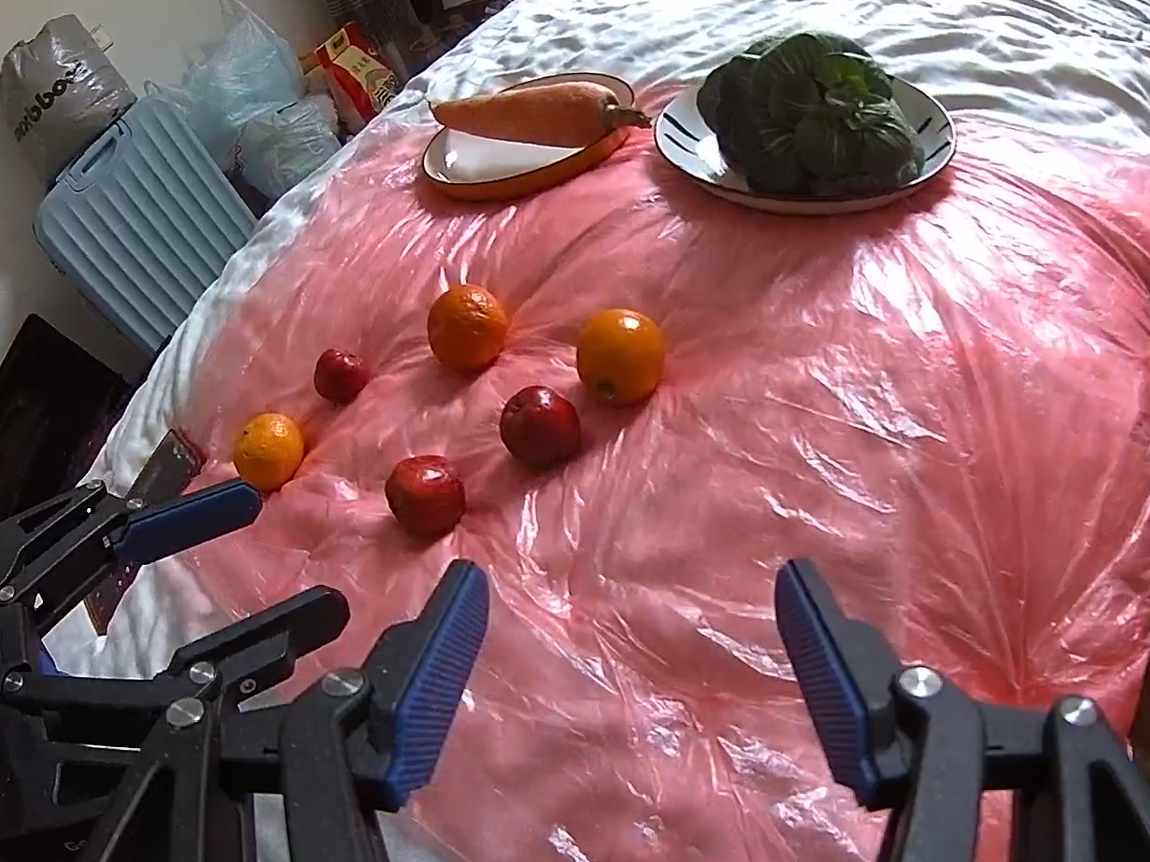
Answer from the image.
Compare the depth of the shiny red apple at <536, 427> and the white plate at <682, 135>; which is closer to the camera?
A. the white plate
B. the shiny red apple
B
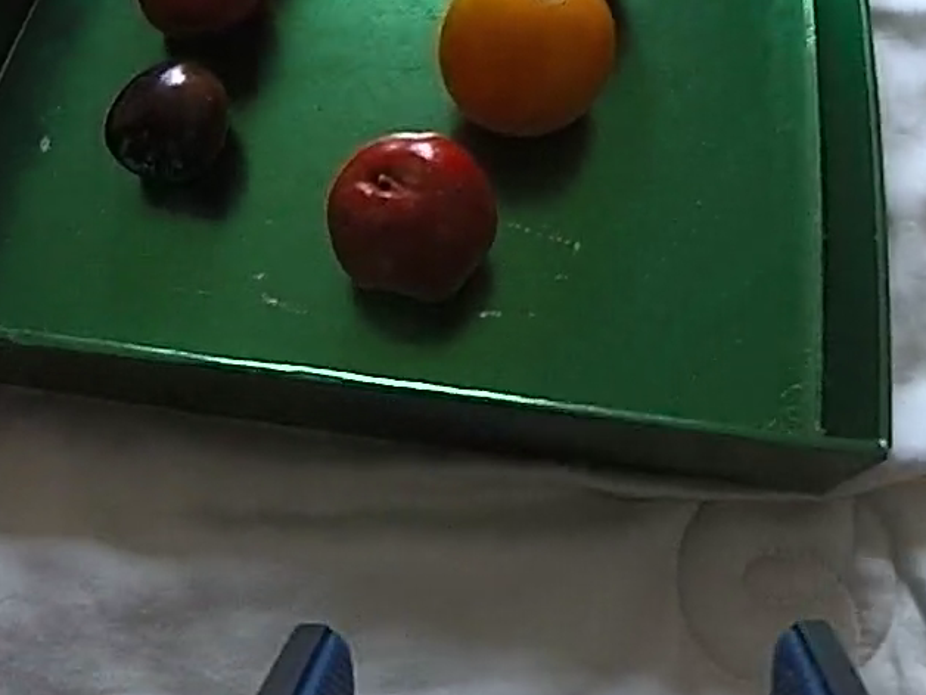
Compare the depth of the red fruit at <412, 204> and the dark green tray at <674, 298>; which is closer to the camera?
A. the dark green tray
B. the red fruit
B
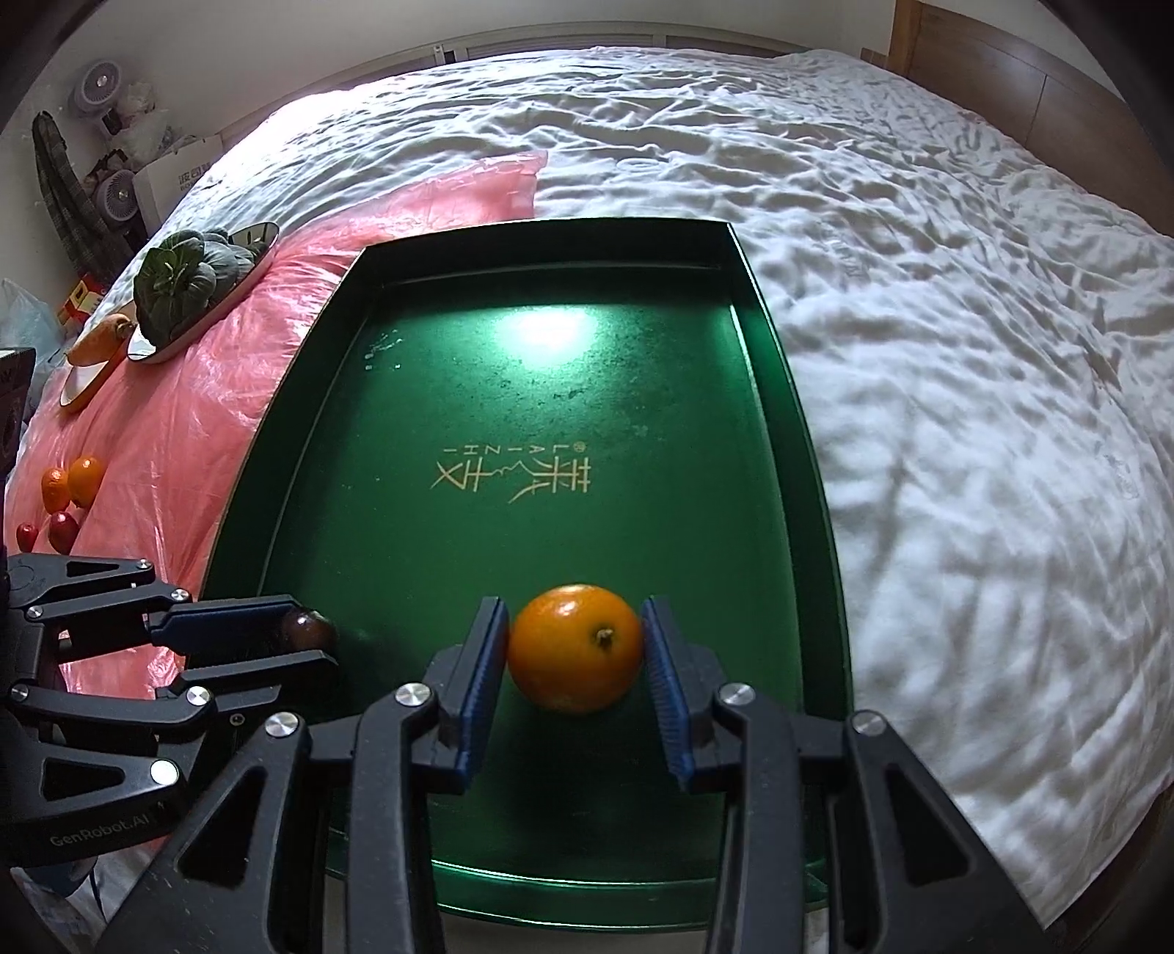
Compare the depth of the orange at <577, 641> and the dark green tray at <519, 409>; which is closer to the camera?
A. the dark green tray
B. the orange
B
